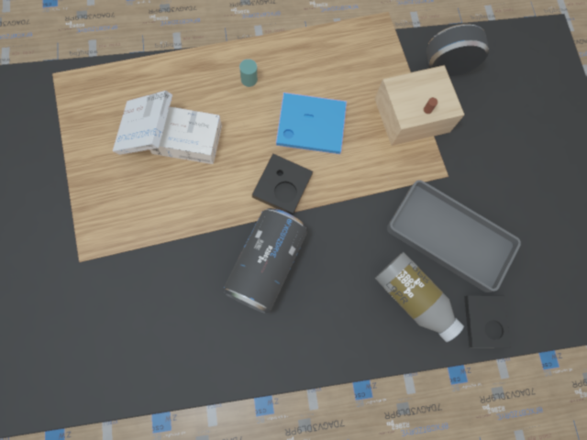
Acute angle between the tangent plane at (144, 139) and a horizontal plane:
36 degrees
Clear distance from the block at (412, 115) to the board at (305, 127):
4.6 centimetres
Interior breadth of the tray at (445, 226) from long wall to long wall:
8.0 centimetres
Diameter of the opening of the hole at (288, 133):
1.5 centimetres
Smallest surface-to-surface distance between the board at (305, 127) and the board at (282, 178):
1.9 centimetres
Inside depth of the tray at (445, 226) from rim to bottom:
1.6 centimetres
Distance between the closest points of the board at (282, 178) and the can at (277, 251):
1.7 centimetres
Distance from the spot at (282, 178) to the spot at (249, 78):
16.0 centimetres
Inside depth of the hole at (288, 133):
0.6 centimetres
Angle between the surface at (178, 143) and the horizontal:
0 degrees
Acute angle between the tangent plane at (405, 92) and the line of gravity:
90 degrees
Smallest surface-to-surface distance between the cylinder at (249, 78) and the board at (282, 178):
11.9 centimetres
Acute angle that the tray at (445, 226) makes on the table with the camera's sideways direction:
32 degrees
